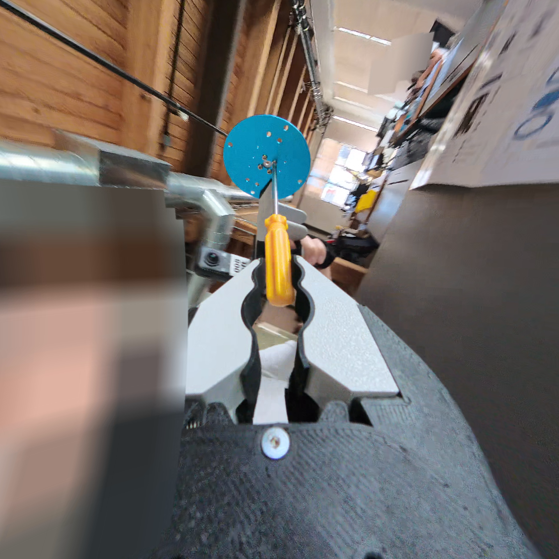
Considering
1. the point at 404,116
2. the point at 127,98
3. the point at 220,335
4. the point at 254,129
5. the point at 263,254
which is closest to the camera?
the point at 220,335

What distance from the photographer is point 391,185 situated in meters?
2.702

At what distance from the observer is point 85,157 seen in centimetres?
151.0

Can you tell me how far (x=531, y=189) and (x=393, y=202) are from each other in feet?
8.086

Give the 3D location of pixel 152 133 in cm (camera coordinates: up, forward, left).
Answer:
(141.0, 226.5, 122.2)

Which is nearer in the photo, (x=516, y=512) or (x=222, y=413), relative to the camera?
(x=222, y=413)

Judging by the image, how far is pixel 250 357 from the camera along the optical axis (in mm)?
73

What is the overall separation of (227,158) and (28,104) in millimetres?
2366

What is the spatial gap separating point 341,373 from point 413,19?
22.176 ft

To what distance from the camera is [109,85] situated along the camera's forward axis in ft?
6.584

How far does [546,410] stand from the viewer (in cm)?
9.0

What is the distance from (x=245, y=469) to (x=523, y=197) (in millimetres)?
204

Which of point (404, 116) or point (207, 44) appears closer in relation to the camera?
point (207, 44)

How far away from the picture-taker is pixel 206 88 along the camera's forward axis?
294.3cm

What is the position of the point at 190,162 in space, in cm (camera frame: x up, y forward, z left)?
(163.9, 328.0, 124.4)

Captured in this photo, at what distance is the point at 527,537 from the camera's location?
0.081 meters

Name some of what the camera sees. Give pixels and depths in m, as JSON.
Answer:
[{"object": "orange screwdriver", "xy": [278, 260], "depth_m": 0.142}, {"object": "blue disc", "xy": [256, 145], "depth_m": 0.202}, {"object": "small screw", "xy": [267, 163], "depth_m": 0.216}]

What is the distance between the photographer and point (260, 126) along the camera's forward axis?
19.0 cm
